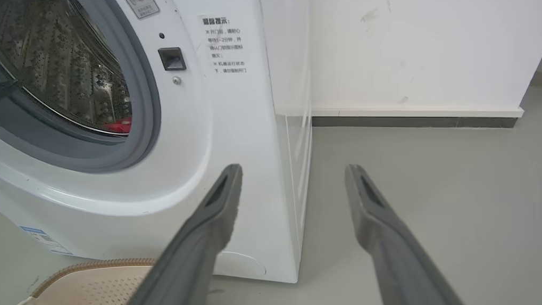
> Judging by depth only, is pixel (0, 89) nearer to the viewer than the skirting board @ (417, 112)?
Yes
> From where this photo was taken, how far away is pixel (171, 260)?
7.0 cm
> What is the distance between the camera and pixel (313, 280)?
55.2 cm
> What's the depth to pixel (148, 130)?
33.7 cm
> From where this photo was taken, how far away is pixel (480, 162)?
74.2 cm
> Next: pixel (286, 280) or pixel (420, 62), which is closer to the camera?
Pixel (286, 280)
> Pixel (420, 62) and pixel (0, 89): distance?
96.4 cm
